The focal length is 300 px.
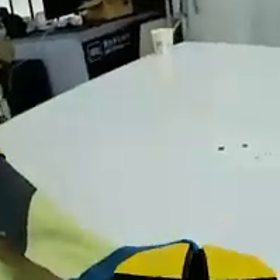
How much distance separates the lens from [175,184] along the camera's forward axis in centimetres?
35.9

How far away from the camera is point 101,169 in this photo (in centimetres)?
41.6

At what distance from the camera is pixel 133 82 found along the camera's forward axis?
73.7 cm

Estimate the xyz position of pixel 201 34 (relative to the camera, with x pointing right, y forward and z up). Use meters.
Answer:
(0.547, 2.522, 0.953)

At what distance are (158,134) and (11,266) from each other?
0.30 meters

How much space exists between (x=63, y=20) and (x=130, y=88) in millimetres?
1851

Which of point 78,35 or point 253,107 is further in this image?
point 78,35

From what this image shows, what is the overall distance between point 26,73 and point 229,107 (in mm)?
2365

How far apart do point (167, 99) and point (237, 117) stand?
0.17 metres

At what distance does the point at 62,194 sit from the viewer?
0.38m

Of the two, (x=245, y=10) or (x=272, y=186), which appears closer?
(x=272, y=186)

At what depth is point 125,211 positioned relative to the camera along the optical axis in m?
0.33

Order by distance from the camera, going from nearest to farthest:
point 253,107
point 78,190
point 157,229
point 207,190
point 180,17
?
point 157,229 < point 207,190 < point 78,190 < point 253,107 < point 180,17

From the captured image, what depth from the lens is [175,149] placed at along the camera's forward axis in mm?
430

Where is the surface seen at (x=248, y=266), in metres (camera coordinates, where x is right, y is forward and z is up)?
(0.034, 0.087, -0.043)

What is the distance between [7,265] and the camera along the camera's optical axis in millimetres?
273

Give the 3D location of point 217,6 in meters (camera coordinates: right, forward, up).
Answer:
(0.644, 2.302, 1.147)

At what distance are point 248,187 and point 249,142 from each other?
0.10 meters

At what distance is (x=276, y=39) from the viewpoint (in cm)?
234.1

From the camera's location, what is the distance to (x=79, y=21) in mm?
2119

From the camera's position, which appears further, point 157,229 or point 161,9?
point 161,9

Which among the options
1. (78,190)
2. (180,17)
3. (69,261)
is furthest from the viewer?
(180,17)

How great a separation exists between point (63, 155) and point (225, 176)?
0.26 m
